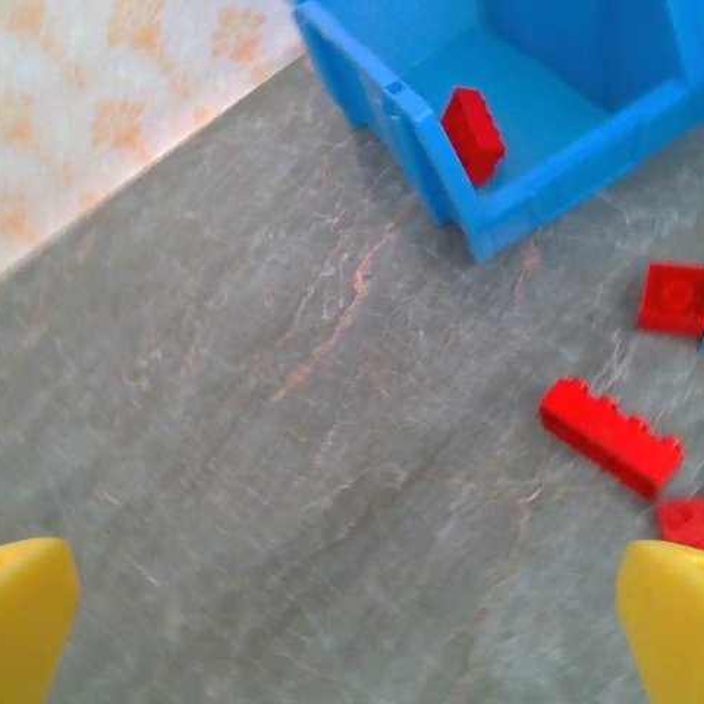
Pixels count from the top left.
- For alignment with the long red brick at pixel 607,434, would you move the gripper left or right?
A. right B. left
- A.
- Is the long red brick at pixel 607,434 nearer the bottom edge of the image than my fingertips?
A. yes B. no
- B.
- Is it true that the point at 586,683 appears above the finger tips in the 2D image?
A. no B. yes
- A.
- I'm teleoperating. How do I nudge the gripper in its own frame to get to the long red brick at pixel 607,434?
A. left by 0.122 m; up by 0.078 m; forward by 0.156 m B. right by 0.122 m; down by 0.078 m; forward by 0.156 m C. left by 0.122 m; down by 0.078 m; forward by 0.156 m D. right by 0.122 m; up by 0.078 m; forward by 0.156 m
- B.
